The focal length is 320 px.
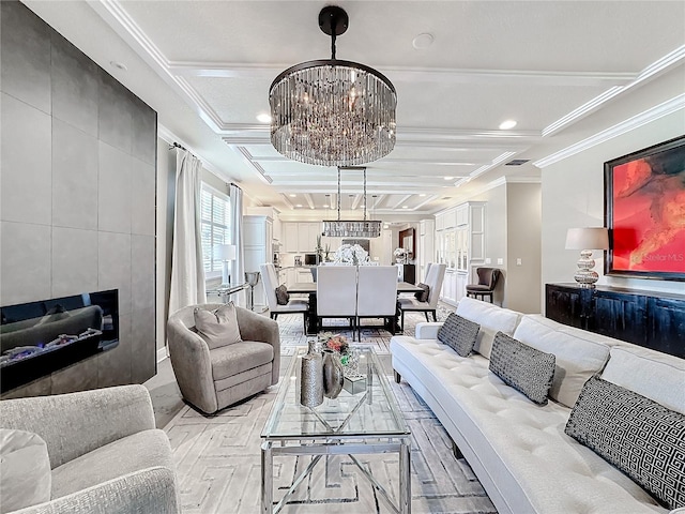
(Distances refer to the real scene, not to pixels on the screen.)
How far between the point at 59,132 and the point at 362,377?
8.68ft

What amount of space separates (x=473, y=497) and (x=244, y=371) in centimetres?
184

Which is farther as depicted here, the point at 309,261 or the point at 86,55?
the point at 309,261

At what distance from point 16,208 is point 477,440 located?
283 centimetres

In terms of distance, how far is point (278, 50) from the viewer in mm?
2311

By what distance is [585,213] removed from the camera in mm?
4211

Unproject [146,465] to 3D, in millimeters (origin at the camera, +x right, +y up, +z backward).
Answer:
(-757, -802, -1234)

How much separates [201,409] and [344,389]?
1.34 meters

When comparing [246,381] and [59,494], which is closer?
[59,494]

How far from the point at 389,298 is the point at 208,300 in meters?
2.97

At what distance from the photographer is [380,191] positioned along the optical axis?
280 inches

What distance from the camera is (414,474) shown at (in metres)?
1.87

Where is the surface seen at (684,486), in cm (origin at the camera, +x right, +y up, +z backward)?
(106, -71, -99)

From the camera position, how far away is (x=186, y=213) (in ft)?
13.5

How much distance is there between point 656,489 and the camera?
3.48 ft

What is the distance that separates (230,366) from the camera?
2566mm

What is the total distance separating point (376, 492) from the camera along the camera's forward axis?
5.65 ft

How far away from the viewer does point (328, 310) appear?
484 cm

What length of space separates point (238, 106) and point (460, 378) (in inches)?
123

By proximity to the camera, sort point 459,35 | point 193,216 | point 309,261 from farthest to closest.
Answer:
point 309,261 → point 193,216 → point 459,35

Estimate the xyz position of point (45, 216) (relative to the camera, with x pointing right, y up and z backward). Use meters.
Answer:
(-1.92, 0.26, -2.07)

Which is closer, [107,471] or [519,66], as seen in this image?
[107,471]

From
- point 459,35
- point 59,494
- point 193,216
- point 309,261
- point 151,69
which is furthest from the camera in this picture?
point 309,261
